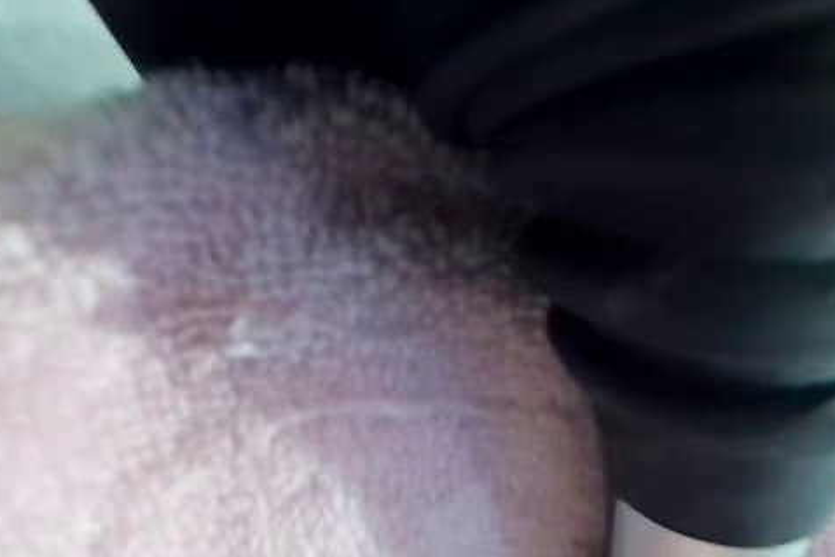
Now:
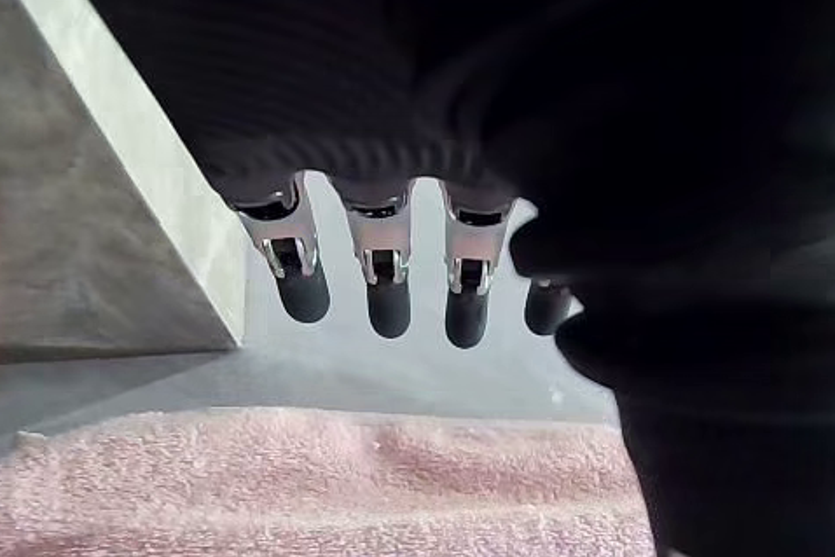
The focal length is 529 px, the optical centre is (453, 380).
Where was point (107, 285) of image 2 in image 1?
out of view
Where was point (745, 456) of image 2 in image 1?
on the gripper
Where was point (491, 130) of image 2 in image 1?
on the gripper
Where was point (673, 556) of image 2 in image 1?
on the gripper
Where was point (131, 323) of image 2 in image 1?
out of view
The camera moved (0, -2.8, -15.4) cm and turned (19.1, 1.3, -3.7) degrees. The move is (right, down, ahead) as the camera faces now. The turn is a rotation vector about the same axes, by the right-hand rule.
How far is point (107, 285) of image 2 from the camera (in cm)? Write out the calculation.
Match in image 1: out of view, so can't triangulate
Estimated depth ≈ 21.1 cm
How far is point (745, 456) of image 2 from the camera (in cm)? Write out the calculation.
Match in image 1: it moves with the camera, so can't triangulate
Estimated depth ≈ 5.2 cm
